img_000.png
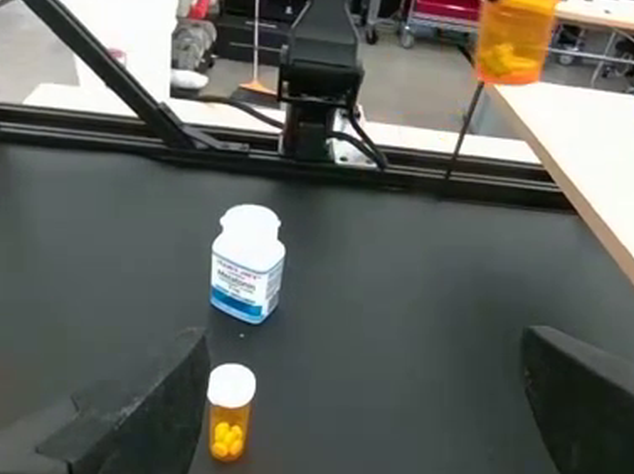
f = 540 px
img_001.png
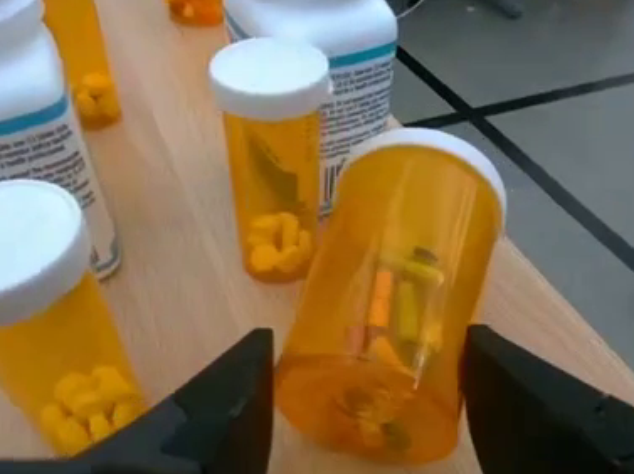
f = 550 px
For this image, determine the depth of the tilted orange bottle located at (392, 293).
approximately 9.6 cm
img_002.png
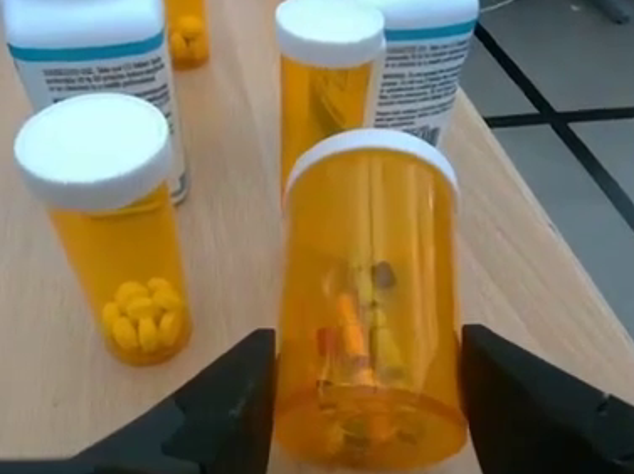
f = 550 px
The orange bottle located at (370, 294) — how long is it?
approximately 6.8 cm
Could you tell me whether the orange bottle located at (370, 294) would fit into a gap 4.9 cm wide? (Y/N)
Y
